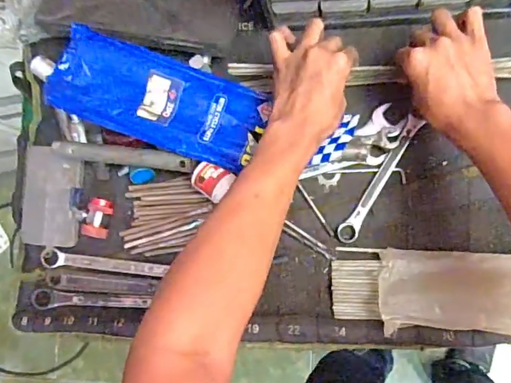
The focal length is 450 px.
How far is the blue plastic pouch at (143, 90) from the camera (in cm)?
52.9
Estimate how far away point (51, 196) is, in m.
0.569
